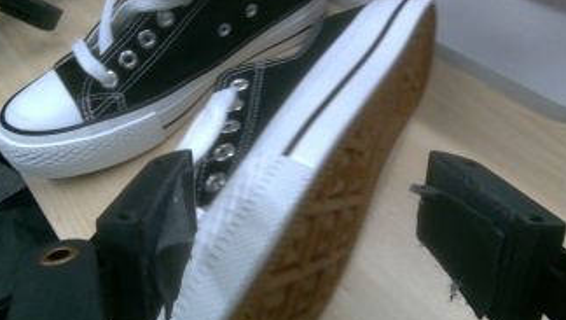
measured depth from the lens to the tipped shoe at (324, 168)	12.7 cm
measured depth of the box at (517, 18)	27.6 cm
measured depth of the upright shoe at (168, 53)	22.2 cm
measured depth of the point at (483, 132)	23.3 cm
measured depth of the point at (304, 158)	12.6 cm
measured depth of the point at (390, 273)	19.1 cm
